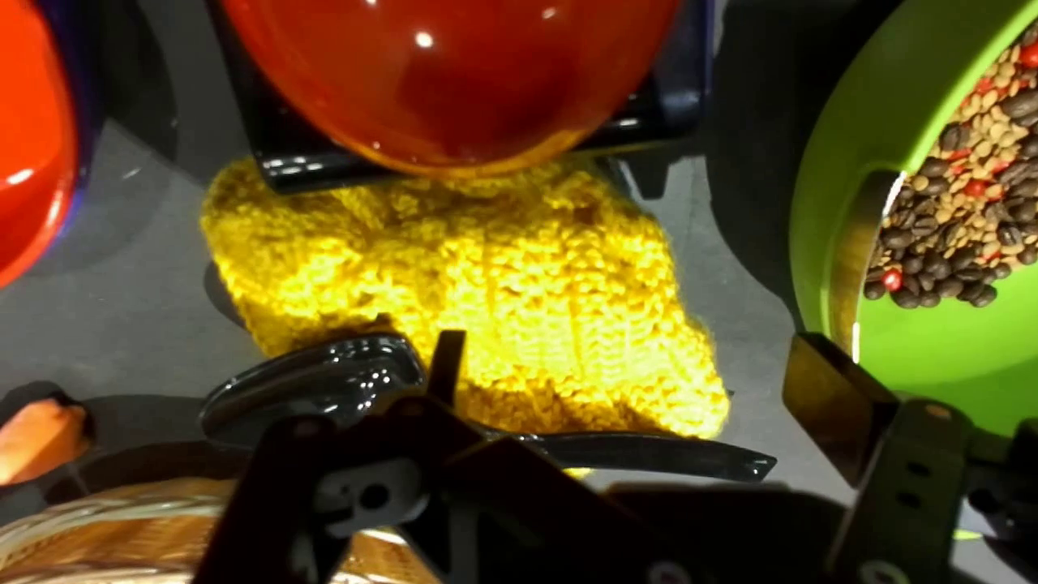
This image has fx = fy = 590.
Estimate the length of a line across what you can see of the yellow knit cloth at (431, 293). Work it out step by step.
True span ≈ 15.4 cm
Edge pixels: (227, 288), (680, 301)
Apparent span = √((680 − 227)² + (301 − 288)²) = 453 px
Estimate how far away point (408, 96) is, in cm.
11.1
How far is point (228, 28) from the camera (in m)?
0.124
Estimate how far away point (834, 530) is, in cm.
8.6
